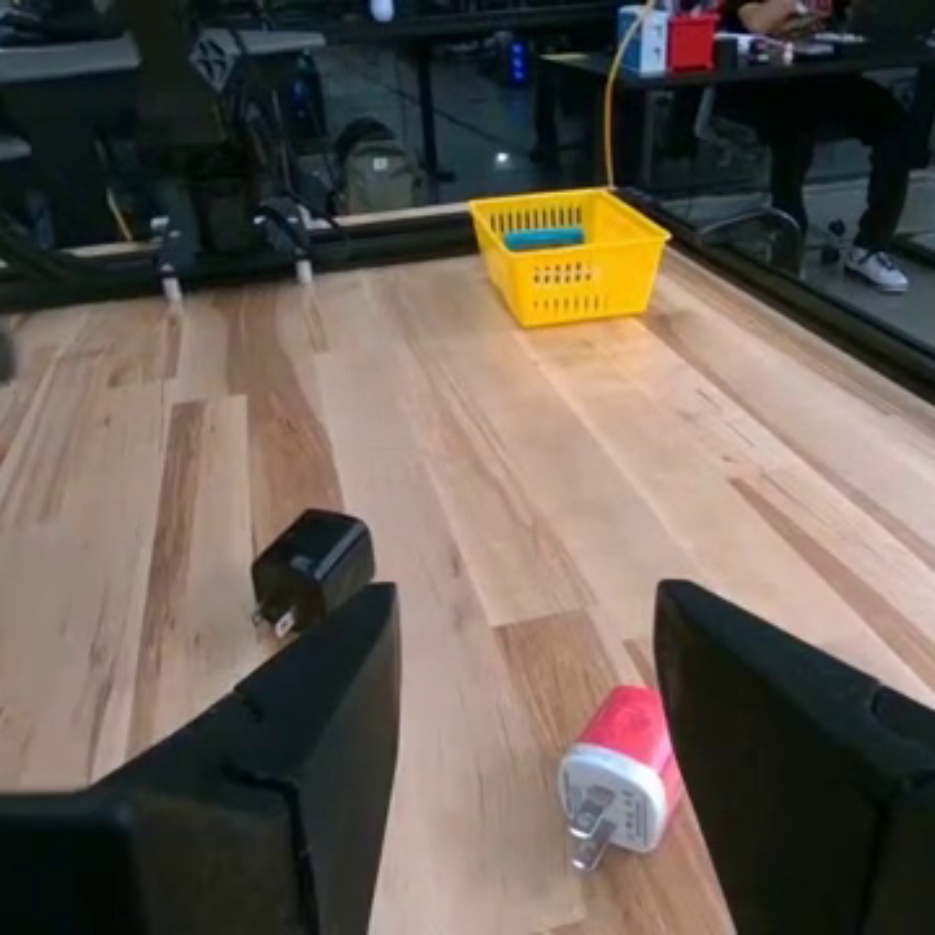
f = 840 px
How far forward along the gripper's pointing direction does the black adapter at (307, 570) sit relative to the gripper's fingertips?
18.0 centimeters along the approach axis.
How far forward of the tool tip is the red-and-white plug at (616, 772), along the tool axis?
Something like 8.3 centimeters.
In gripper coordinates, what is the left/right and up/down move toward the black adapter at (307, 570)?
The alignment correction needed for the black adapter at (307, 570) in gripper coordinates is 6.7 centimeters to the left and 8.7 centimeters down.
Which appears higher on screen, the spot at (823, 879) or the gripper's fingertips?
The gripper's fingertips are higher in the picture.
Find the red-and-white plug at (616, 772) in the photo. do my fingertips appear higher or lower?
The fingertips are higher in the photo.
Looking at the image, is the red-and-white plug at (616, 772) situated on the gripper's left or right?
Right for the red-and-white plug at (616, 772).
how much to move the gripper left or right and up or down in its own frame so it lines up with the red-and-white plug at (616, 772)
Go 3.1 centimeters to the right and 9.6 centimeters down.
